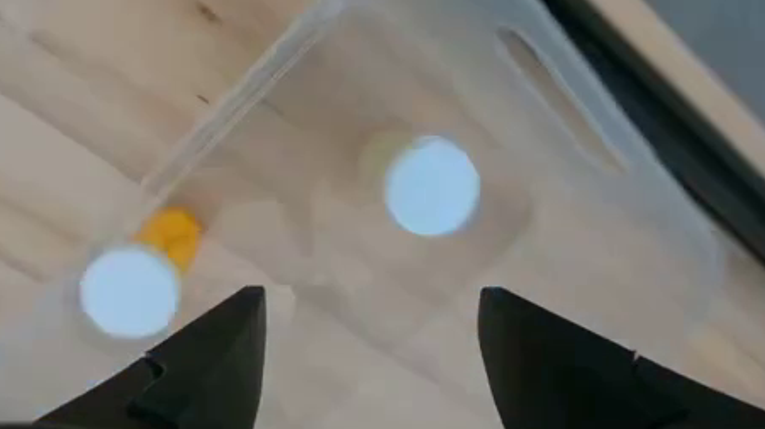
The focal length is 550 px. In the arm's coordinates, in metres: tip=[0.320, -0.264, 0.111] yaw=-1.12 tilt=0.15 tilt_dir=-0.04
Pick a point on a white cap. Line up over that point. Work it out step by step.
White cap: pixel (129, 287)
Spot straight below the gripper: (335, 194)
Offset right in the image ~ -0.064 m
Offset up in the image ~ -0.012 m
Image right, in the arm's axes = (cos(yaw), sin(yaw)) = (cos(-1.12), sin(-1.12)) = (0.436, -0.900)
Image up, in the arm's axes = (-sin(yaw), cos(yaw)) = (0.900, 0.436)
Move = offset right * image right + offset up * image up = -0.064 * (0.436, -0.900) + (-0.012) * (0.900, 0.436) = (-0.039, 0.052) m
Goal = tip + move = (0.320, -0.264) + (-0.039, 0.052) = (0.281, -0.212) m
Distance to move = sqrt((-0.039)**2 + 0.052**2) = 0.065 m
Already lined up (within 0.02 m)? 0.065 >= 0.02, so no
